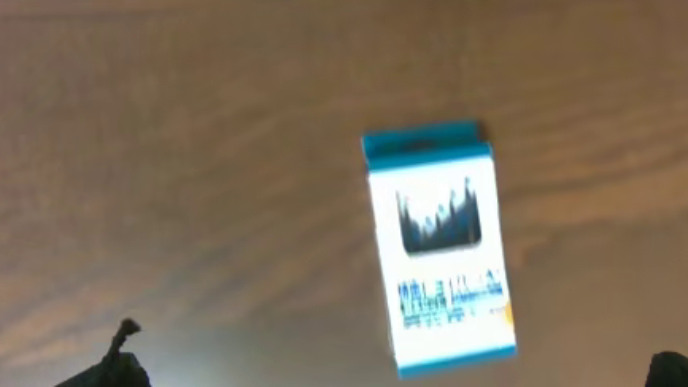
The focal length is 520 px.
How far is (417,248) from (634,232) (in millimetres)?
157

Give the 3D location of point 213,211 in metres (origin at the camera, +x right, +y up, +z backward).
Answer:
(-0.078, -0.011, -0.321)

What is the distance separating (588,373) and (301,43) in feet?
0.945

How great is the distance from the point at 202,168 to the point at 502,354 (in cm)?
21.6

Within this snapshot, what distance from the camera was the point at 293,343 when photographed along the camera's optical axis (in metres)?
0.324

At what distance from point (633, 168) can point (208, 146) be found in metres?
0.278

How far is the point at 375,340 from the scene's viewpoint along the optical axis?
0.326 meters

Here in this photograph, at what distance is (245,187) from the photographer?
322 millimetres

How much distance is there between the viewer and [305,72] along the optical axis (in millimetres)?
323

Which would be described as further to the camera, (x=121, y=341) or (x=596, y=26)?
(x=596, y=26)

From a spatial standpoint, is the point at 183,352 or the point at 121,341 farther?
the point at 183,352

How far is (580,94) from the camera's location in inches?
13.05

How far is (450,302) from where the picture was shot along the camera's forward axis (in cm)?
30.6

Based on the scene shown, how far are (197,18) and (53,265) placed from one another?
16.9 centimetres

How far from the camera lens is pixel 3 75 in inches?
12.40

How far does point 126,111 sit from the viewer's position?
12.53 inches

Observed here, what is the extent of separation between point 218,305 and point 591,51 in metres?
0.292

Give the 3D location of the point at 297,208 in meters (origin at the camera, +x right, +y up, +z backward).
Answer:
(-0.028, -0.010, -0.323)

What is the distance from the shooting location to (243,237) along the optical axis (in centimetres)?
32.2

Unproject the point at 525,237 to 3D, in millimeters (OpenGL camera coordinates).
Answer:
(120, -29, -330)
